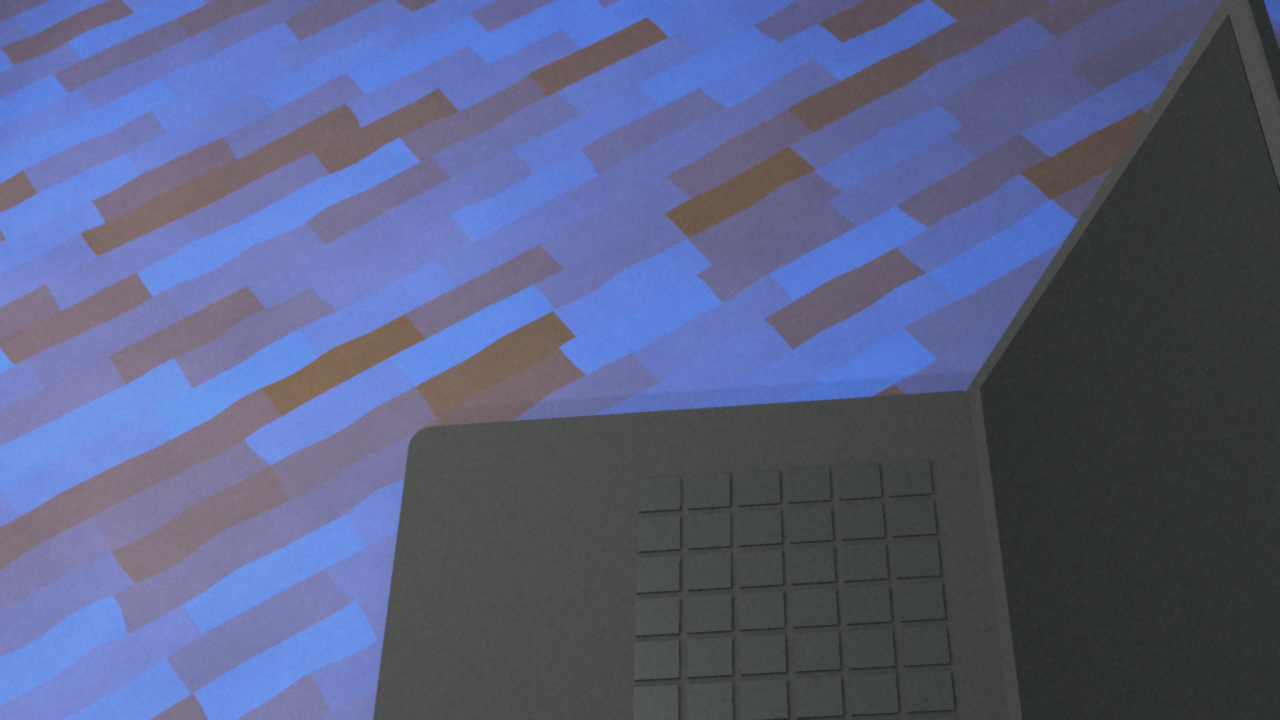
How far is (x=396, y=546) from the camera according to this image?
2.517 feet

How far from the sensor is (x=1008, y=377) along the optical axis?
0.746 meters

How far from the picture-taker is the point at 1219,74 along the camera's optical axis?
635 millimetres

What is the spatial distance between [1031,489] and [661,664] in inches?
5.69

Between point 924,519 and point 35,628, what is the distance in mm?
344

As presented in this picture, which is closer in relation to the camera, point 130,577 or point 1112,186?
point 1112,186

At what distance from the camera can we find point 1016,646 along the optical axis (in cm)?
68.7

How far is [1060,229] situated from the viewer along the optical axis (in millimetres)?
854

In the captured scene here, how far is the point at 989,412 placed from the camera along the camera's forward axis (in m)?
0.757

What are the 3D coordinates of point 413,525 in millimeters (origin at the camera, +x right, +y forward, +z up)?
(-87, 771, -64)

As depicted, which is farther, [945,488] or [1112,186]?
[945,488]

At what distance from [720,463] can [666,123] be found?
0.722 feet

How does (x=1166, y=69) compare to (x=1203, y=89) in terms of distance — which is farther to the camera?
(x=1166, y=69)

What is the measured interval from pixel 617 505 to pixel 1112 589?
0.687 ft

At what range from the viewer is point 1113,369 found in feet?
2.172

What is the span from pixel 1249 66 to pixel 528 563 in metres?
0.314

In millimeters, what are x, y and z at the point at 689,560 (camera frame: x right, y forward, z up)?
(18, 742, -74)

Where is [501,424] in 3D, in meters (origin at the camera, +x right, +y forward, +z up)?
(-0.055, 0.801, -0.026)

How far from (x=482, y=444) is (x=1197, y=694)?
0.325 m

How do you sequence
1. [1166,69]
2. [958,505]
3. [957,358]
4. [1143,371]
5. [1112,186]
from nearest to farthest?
[1143,371]
[1112,186]
[958,505]
[957,358]
[1166,69]

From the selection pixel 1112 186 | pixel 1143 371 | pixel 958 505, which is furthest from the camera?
pixel 958 505

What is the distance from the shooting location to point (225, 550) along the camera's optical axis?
790 millimetres

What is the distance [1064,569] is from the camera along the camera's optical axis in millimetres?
664
